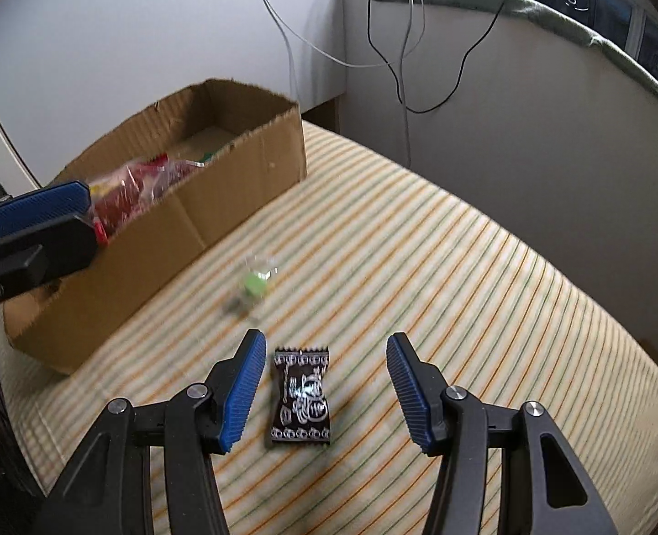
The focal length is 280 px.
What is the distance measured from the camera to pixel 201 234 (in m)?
0.166

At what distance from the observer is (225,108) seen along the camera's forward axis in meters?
0.244

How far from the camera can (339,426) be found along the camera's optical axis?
124 millimetres

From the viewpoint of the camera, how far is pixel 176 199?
13.4cm

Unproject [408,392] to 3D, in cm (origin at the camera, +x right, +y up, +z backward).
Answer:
(2.7, -4.2, -8.6)

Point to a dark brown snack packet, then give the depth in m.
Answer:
(301,396), 0.125 m

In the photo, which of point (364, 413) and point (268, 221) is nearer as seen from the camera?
point (364, 413)

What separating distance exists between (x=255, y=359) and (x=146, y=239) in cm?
9.3

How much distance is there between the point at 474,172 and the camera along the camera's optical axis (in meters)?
0.492

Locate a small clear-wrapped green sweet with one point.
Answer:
(255,284)

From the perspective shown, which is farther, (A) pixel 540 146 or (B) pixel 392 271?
(A) pixel 540 146

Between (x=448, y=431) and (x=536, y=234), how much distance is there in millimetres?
572

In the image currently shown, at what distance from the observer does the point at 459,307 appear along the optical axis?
0.506ft

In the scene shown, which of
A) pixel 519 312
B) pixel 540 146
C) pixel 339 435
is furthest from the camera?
pixel 540 146

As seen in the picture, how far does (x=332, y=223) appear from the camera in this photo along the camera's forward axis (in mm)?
191

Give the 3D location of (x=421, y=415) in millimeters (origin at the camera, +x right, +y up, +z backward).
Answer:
(27, -43, -72)

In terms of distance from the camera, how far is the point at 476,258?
17.1cm

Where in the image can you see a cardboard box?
(249, 165)

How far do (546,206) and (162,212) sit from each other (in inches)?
22.92

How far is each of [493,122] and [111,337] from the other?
590 millimetres
